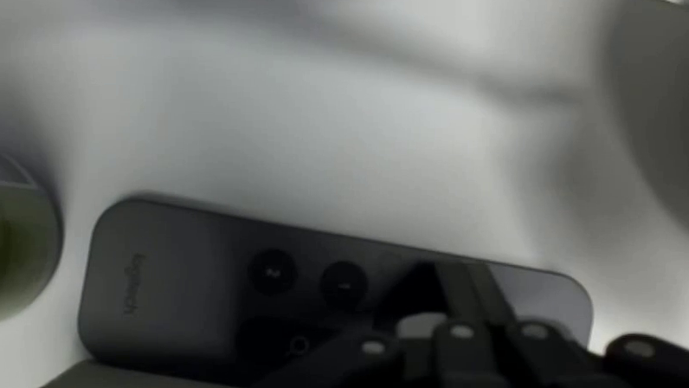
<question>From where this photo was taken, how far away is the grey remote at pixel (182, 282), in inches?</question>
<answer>6.9 inches.</answer>
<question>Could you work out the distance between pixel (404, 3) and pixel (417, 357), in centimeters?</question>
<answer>10.5 centimeters.</answer>
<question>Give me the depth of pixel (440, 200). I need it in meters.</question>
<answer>0.185 meters.</answer>
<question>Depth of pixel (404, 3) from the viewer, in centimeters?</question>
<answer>18.5 centimeters.</answer>
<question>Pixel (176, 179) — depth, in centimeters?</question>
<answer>18.0 centimeters.</answer>
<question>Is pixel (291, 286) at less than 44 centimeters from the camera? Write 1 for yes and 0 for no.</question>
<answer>1</answer>
